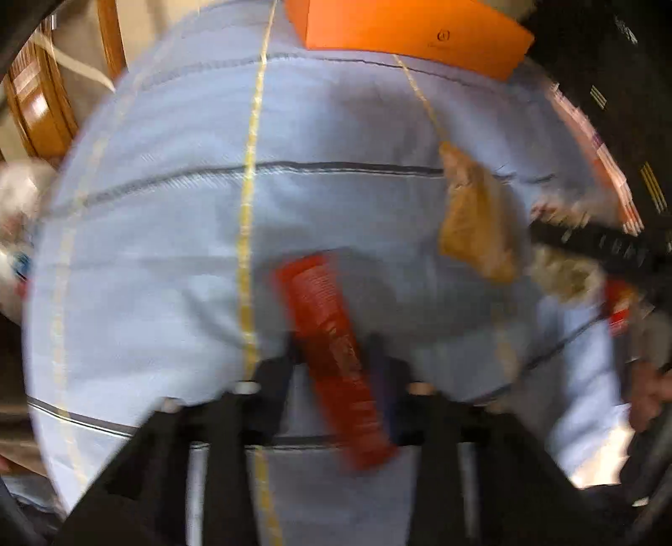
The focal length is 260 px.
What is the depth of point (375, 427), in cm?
10.5
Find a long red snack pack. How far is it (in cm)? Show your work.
Position in the image: (309, 289)
Edges: (309, 372), (358, 355)
Apparent span = sqrt((358 - 309)^2 + (372 - 355)^2) = 52 px
Physical span ≈ 2.4 cm
Depth = focal length * physical span / apparent span = 260 * 2.4 / 52 = 12.0 cm
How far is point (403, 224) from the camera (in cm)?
16.1
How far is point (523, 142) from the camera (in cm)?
21.8
